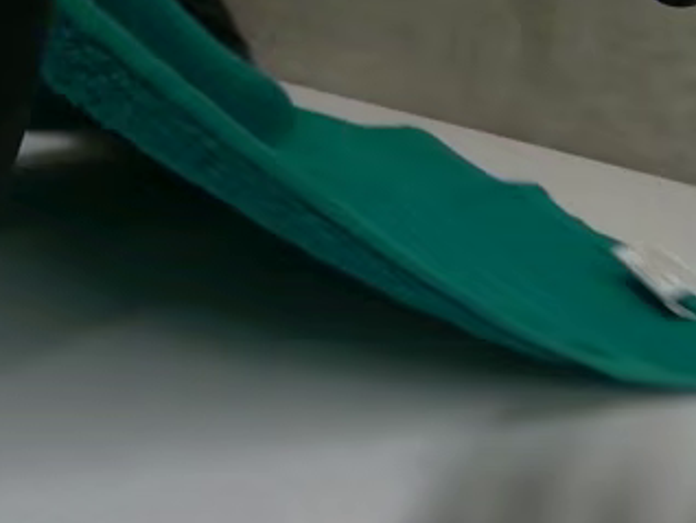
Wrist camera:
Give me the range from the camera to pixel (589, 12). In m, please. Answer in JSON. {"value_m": 0.630}
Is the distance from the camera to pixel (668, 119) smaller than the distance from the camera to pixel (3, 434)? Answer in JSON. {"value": false}
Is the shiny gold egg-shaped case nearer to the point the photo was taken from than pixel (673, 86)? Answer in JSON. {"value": null}
